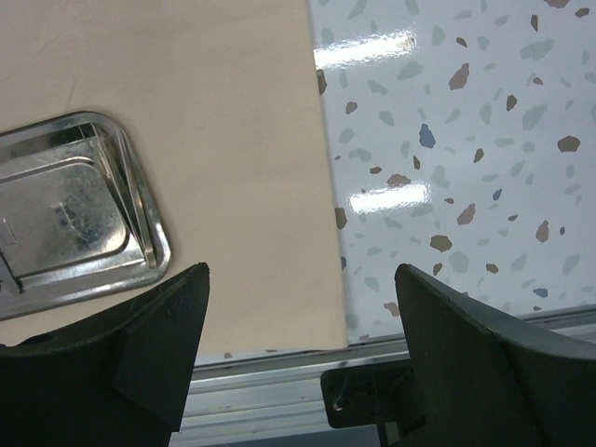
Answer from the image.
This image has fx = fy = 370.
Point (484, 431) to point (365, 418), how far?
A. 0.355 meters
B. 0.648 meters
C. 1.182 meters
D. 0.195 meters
A. 0.355 meters
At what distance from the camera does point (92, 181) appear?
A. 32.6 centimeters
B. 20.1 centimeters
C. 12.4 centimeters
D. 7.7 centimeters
A. 32.6 centimeters
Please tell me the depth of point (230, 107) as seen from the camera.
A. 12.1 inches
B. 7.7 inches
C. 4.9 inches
A. 12.1 inches
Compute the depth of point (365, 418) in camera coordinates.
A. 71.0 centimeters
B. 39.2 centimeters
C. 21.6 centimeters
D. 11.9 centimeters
B. 39.2 centimeters
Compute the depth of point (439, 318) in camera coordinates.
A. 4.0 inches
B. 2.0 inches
A. 4.0 inches
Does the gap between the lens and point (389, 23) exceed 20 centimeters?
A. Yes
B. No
A. Yes
